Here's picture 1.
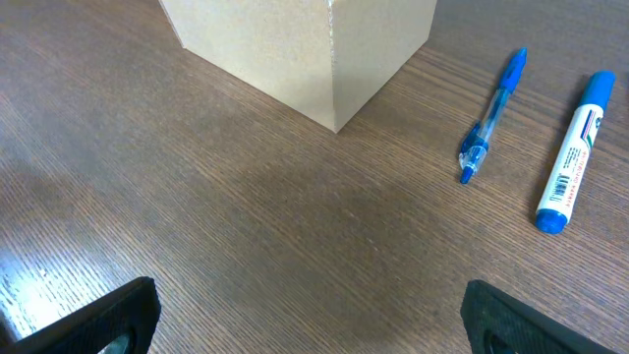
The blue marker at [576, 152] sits 199 mm from the gripper's fingertips.
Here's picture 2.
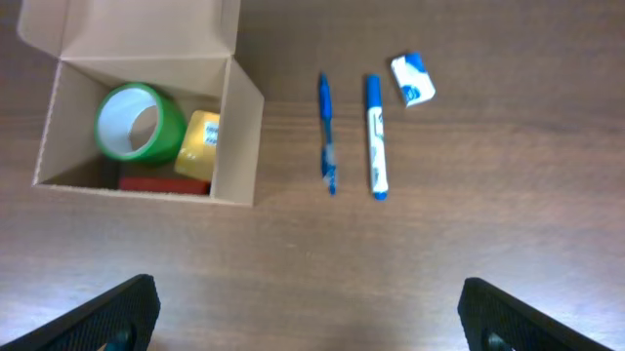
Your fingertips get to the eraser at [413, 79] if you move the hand 112 mm to the right, 22 mm up and 288 mm forward.
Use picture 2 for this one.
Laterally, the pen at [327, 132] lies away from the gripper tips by 19 mm to the right.
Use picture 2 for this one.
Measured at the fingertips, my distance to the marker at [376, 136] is 272 mm.
